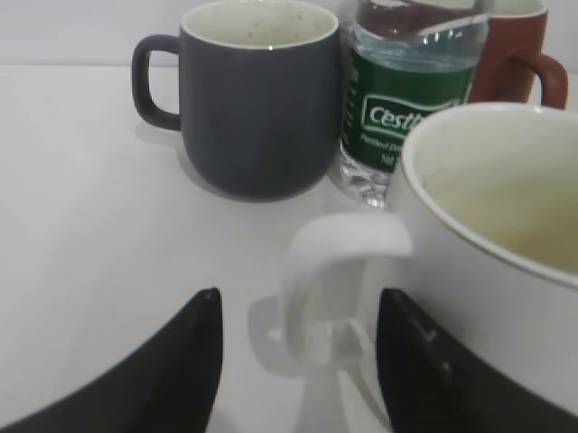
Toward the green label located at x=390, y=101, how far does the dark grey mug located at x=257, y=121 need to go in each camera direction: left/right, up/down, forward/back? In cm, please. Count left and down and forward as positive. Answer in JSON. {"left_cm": -6.1, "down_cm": -0.8, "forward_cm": -0.5}
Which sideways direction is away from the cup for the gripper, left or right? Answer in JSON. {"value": "left"}
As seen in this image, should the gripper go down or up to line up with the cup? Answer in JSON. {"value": "up"}
